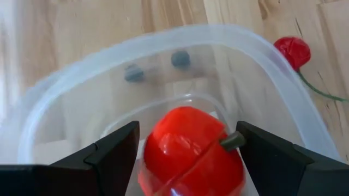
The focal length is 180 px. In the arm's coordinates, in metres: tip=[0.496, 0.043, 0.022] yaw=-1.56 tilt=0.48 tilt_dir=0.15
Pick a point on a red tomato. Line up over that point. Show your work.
Red tomato: at (190, 150)
Where the gripper would land: (191, 130)
Gap right in the image ≈ -0.001 m
Gap up in the image ≈ -0.007 m
Image right, in the arm's axes = (cos(yaw), sin(yaw)) = (cos(-1.56), sin(-1.56)) = (0.011, -1.000)
Image up, in the arm's axes = (-sin(yaw), cos(yaw)) = (1.000, 0.011)
Move = gap right × image right + gap up × image up = -0.001 × (0.011, -1.000) + (-0.007) × (1.000, 0.011) = (-0.007, 0.001) m
New position = tip + move = (0.496, 0.043) + (-0.007, 0.001) = (0.489, 0.044) m
Distance to move = √((-0.007)² + 0.001²) = 0.007 m
Lined up before the move (within 0.02 m)? 0.007 < 0.02, so yes
